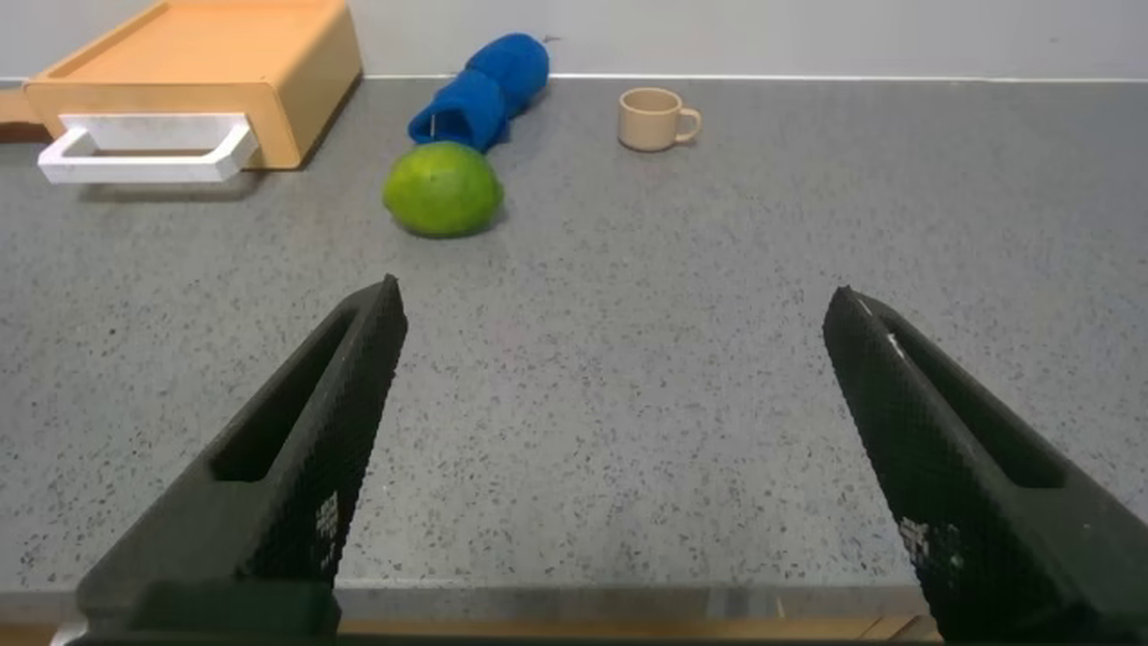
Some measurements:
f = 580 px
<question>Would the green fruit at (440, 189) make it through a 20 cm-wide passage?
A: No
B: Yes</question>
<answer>B</answer>
